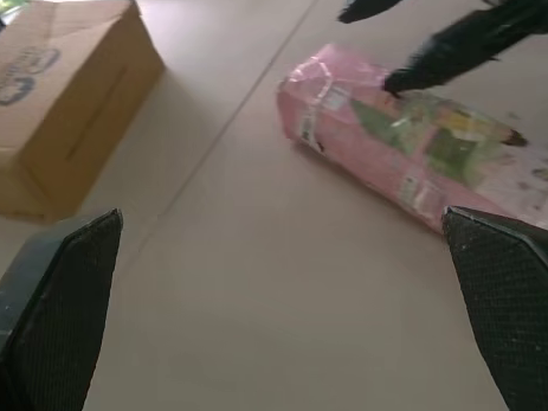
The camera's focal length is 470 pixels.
From the camera, how far is pixel (6, 69)? (in centimeters)
approximately 41.1 centimetres
How much is the distance from pixel (109, 263) to pixel (238, 117)? (in centimeters)
approximately 34.2 centimetres
Depth-wise, which is further back, pixel (246, 12) or pixel (238, 117)?
pixel (246, 12)
Judging by depth only, is pixel (10, 166) nearer to the viewer than pixel (44, 350)? (Y/N)
N
If you stretched a string from pixel (5, 294) straight to pixel (44, 350), how long would it be? (in centimeters)
approximately 0.9 centimetres
